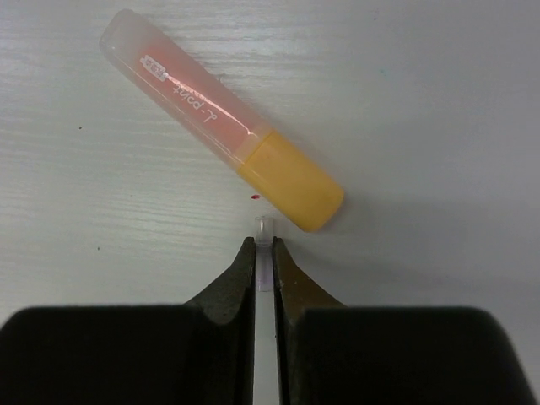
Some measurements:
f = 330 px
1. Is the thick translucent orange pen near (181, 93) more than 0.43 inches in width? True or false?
True
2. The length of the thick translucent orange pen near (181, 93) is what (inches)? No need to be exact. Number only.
5
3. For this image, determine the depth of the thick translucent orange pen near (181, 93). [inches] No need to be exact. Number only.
5
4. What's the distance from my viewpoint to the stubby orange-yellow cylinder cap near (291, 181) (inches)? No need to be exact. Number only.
5
